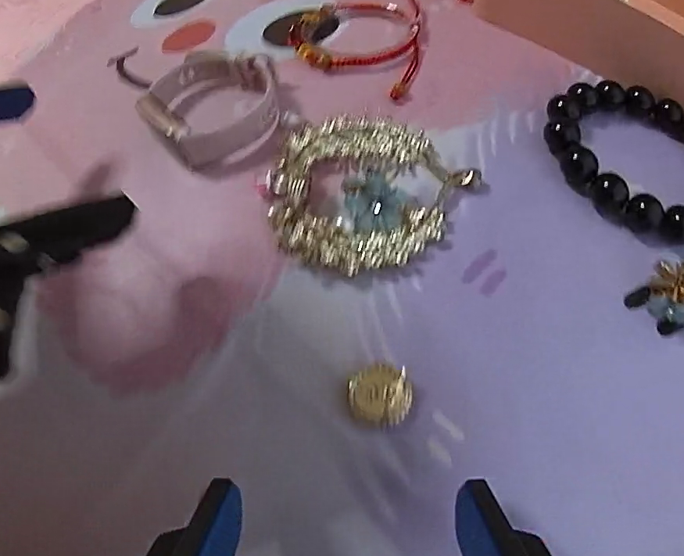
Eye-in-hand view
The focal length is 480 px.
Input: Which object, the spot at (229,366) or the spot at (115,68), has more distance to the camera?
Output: the spot at (115,68)
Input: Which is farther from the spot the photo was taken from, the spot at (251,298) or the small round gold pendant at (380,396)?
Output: the spot at (251,298)
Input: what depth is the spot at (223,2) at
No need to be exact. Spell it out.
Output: twenty-seven centimetres
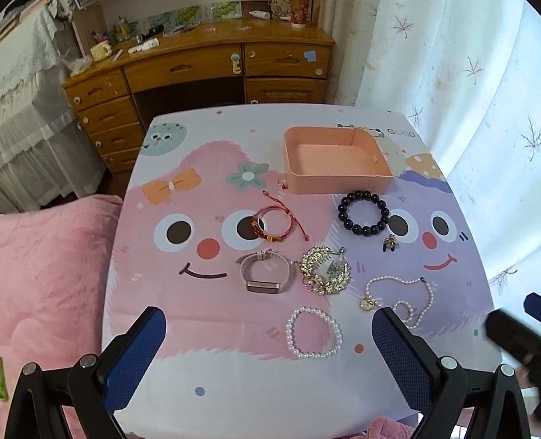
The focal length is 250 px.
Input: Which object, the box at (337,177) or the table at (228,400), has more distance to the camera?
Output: the box
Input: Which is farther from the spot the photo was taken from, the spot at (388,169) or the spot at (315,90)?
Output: the spot at (315,90)
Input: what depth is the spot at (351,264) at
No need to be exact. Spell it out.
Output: thirty-four centimetres
